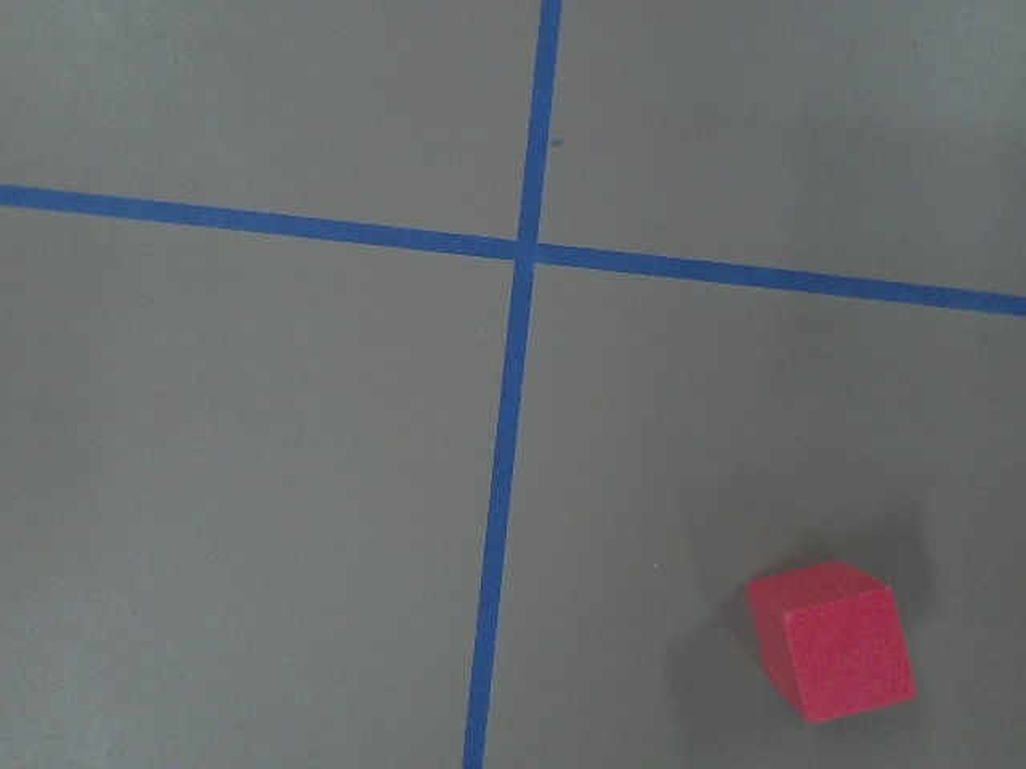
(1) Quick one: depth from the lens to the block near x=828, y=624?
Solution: 31.4 cm
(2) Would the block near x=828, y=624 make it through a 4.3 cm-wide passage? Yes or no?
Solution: no
